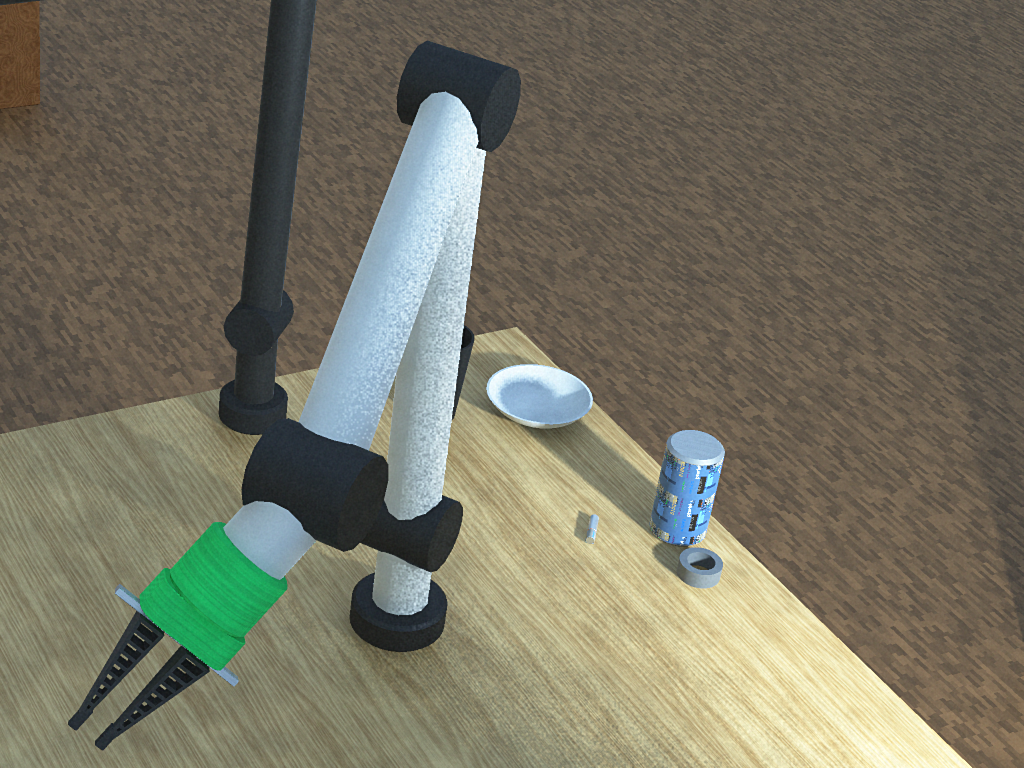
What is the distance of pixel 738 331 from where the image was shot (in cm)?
436.1

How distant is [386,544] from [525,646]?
201 millimetres

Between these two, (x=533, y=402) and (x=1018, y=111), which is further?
(x=1018, y=111)

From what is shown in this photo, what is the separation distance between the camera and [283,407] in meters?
2.227

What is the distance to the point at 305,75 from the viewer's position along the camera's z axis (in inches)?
78.78

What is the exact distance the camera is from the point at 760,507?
378.6cm

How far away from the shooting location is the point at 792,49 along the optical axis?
5858 millimetres

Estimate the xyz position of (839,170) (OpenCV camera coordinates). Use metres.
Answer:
(0.897, -0.585, 5.164)

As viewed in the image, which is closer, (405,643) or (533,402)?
(405,643)

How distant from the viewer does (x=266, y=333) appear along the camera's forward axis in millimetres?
2146

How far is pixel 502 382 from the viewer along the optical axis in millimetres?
2359

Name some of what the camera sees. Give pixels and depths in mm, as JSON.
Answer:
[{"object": "can", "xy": [686, 487], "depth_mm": 2101}, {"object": "bowl", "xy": [539, 395], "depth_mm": 2369}]

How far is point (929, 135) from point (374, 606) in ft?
12.697

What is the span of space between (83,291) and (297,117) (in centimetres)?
223.2

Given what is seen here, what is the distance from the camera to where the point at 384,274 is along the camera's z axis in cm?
149.0

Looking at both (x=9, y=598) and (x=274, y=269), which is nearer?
(x=9, y=598)

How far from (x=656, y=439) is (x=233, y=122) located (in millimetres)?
1633

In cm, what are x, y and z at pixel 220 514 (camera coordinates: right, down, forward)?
(-32.3, 14.5, 209.0)
